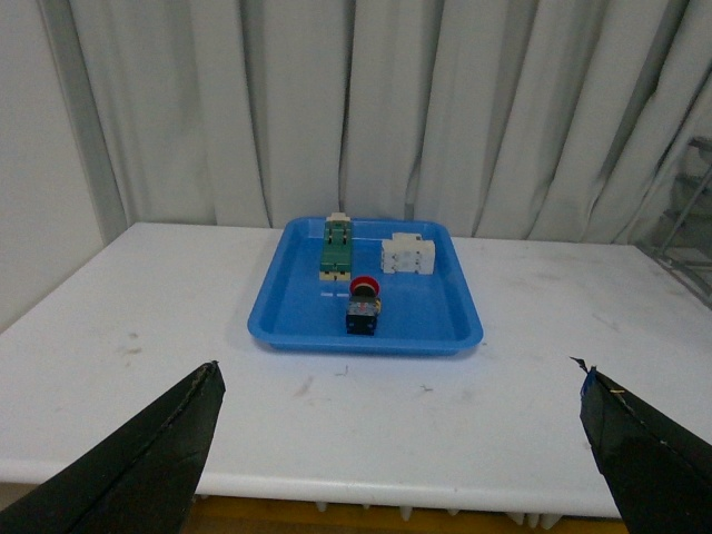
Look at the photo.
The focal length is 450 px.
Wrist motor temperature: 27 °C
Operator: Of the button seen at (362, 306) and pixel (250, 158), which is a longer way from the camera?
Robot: Pixel (250, 158), I'd say.
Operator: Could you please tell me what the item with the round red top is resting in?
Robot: It is resting in the blue tray.
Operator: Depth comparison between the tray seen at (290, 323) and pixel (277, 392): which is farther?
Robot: I'd go with the tray seen at (290, 323).
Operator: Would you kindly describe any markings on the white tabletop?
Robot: The tabletop has a few faint smudges and small dark scuff marks.
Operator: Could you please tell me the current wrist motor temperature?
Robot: The wrist motor temperature is 27 °C.
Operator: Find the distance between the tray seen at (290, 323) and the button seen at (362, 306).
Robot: Somewhere around 9.1 centimetres.
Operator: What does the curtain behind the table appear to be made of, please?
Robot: Fabric
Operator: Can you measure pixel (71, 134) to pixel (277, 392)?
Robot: Roughly 47.0 centimetres in a straight line.
